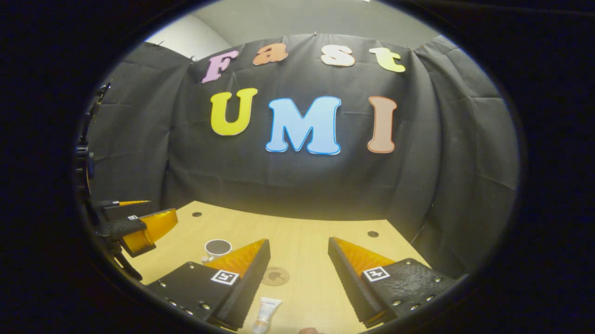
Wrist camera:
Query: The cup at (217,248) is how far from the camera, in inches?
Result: approximately 13 inches
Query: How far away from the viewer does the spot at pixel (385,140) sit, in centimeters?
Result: approximately 60 centimeters
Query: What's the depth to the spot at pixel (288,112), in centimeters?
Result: approximately 67 centimeters
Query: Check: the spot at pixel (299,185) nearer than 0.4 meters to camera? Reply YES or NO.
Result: NO
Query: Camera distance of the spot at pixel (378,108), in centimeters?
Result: approximately 58 centimeters
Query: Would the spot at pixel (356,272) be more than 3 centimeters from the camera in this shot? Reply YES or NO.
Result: YES
